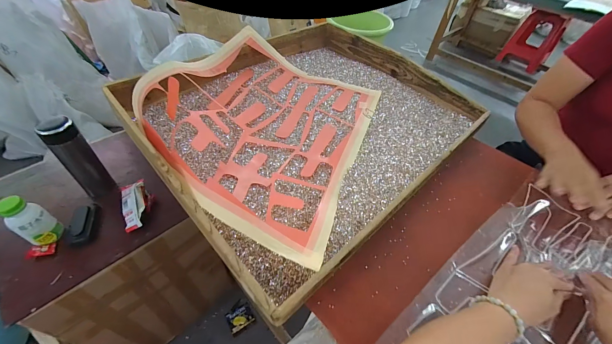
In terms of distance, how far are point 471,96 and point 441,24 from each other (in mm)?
654

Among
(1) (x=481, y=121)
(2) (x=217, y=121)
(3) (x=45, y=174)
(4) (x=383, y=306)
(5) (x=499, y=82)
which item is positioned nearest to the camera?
(4) (x=383, y=306)

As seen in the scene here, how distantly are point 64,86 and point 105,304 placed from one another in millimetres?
1257

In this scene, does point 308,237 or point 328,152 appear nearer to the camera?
point 308,237

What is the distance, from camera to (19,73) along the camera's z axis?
4.164 feet

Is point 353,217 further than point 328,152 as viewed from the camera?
No

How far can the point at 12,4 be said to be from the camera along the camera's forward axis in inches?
43.69

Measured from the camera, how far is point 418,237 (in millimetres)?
483

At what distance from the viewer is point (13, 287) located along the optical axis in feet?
1.757

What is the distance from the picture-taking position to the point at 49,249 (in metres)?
0.585

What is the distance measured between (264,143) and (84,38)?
207.3cm

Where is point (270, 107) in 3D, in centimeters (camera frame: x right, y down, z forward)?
(-9.0, -16.4, 67.0)

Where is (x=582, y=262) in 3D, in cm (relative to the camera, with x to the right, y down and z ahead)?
(49.2, 16.1, 47.2)

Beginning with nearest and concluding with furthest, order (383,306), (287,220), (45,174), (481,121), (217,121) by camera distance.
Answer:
(383,306) < (287,220) < (217,121) < (481,121) < (45,174)

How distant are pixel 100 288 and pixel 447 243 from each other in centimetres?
73.3

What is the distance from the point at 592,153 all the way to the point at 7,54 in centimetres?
220.7

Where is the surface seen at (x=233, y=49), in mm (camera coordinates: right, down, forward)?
(-197, -332, 720)

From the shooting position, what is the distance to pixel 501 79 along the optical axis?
207.3cm

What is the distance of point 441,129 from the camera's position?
0.665m

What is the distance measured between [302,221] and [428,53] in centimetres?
258.0

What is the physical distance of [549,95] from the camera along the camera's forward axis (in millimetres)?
642

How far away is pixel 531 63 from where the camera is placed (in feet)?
6.915

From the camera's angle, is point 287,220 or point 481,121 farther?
point 481,121
